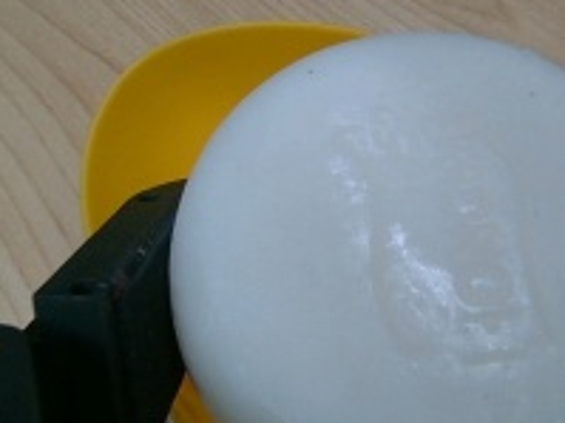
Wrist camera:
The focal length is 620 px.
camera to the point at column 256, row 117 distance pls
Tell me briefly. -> Along the camera's viewing axis, the point at column 256, row 117 is 8.1 cm out.
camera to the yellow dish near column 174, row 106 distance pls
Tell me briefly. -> Along the camera's viewing axis, the yellow dish near column 174, row 106 is 11.0 cm out.
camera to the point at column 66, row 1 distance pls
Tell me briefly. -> Along the camera's viewing axis, the point at column 66, row 1 is 21.2 cm out.
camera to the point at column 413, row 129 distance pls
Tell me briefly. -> Along the camera's viewing axis, the point at column 413, row 129 is 7.5 cm out.
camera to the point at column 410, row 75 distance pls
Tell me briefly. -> Along the camera's viewing axis, the point at column 410, row 75 is 7.9 cm out.
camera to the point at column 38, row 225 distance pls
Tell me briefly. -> Along the camera's viewing axis, the point at column 38, row 225 is 17.6 cm out.
